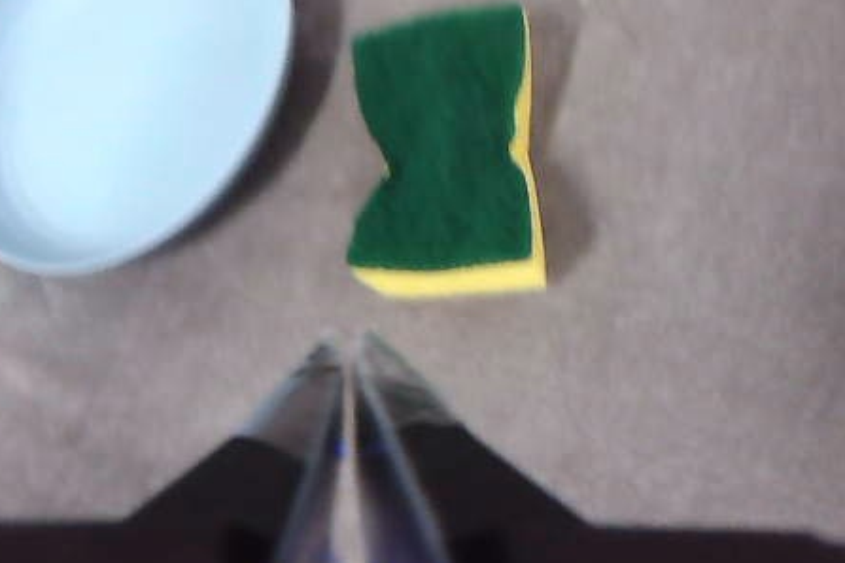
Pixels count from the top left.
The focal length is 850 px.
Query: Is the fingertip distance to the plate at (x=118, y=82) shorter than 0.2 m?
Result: no
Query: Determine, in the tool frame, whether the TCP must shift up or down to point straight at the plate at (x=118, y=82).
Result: In the tool frame, the vertical direction toward the plate at (x=118, y=82) is down.
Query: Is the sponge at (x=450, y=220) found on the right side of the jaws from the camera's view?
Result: yes
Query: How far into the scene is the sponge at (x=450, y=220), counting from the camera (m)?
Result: I'd say 0.287 m.
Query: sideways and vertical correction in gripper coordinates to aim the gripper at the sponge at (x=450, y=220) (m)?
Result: Move 0.035 m to the right and 0.040 m down.
